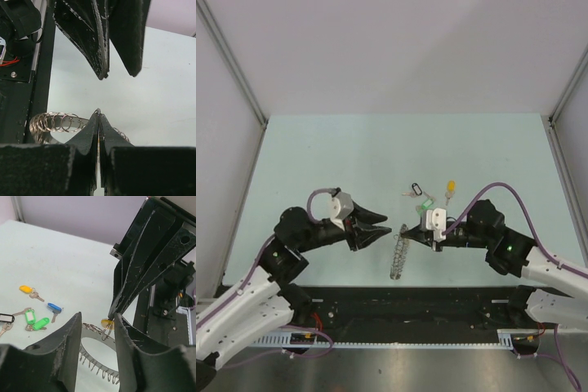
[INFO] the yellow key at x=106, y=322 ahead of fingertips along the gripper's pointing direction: 2.3 cm
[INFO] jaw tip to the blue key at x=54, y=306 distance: 33.9 cm
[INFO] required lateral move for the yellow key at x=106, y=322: Right
